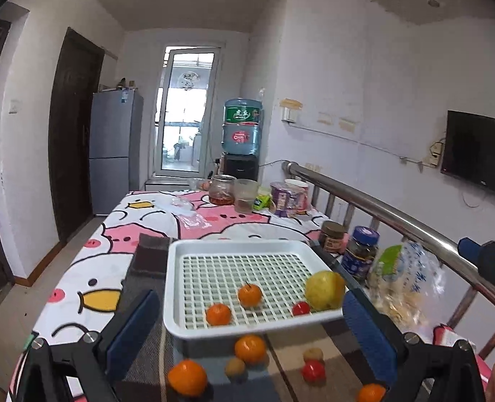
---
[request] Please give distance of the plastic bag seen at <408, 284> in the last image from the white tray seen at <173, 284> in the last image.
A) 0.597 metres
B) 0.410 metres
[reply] B
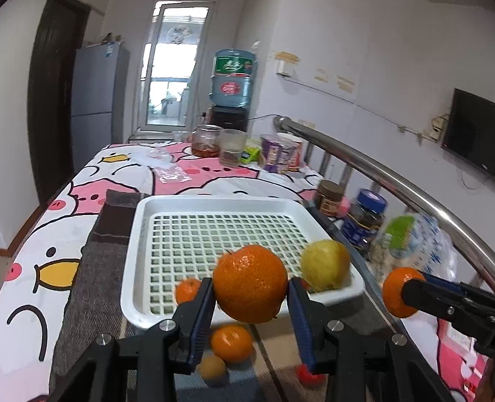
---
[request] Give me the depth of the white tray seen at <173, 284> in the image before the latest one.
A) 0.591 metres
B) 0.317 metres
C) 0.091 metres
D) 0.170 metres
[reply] B
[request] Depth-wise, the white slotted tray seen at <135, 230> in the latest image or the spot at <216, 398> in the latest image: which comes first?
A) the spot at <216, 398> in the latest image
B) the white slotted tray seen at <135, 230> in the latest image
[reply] A
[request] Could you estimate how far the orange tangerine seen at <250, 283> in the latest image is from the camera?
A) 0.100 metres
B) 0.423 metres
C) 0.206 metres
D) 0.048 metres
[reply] A
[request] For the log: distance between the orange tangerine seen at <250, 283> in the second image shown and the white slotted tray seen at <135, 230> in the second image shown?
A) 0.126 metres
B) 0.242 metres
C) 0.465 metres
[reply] B
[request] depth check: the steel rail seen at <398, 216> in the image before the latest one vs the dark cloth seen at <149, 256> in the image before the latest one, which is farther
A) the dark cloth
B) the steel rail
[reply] B
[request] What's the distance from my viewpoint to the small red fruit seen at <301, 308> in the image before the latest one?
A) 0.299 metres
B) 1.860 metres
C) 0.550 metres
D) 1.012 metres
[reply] A
